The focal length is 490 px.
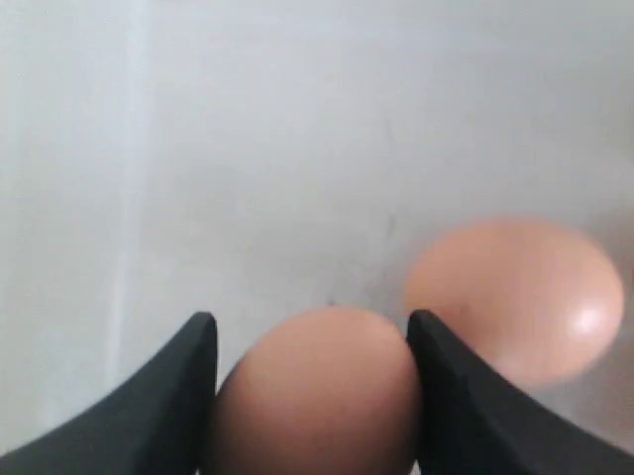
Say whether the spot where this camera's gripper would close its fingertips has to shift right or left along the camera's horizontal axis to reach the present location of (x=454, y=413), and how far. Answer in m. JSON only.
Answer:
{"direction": "right", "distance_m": 0.024}

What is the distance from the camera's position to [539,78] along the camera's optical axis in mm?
170

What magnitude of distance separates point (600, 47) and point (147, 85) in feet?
0.526

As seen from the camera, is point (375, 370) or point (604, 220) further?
point (604, 220)

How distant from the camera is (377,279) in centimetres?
17.6

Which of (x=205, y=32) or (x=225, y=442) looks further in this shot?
(x=205, y=32)

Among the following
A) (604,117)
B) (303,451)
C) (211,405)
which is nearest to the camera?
(303,451)

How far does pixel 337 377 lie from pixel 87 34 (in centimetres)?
15.8

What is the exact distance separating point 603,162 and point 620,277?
0.040 metres

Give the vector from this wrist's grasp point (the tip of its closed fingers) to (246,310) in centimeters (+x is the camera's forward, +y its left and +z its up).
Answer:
(6.0, 2.5, -0.3)

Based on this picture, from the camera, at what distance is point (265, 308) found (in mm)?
179

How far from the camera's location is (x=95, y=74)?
0.182 metres

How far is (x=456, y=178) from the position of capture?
174mm

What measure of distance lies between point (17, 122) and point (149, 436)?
15.8cm

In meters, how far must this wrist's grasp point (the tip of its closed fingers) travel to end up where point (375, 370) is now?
0.027

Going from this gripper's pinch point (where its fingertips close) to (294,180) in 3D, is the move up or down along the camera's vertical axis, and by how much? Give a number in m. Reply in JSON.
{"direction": "up", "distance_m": 0.045}

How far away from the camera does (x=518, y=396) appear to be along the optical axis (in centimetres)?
8.2

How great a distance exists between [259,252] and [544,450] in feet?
0.414

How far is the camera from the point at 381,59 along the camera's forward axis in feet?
0.571

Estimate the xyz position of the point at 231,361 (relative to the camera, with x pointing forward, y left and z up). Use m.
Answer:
(0.180, 0.031, -0.053)

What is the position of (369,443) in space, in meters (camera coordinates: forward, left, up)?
(0.090, -0.010, -0.042)

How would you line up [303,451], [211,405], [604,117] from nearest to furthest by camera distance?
1. [303,451]
2. [211,405]
3. [604,117]

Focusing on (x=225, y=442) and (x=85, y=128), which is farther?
(x=85, y=128)

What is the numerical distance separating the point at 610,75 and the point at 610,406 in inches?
4.50

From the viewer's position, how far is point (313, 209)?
6.99 inches

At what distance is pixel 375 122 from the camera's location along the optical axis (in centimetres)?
17.5

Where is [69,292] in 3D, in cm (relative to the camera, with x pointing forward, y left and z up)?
(18.4, 9.2, -2.8)
